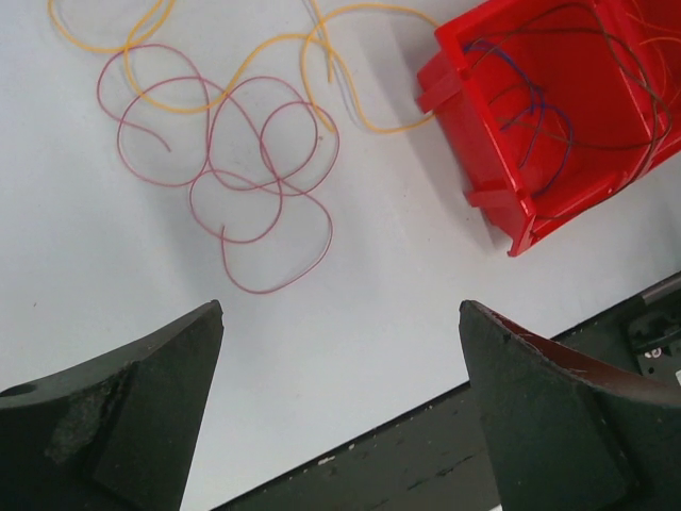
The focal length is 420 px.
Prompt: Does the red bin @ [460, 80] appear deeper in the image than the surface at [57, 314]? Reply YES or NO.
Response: NO

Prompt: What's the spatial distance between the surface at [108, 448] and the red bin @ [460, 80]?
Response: About 27.8 cm

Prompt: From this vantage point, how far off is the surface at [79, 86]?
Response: About 30.8 cm

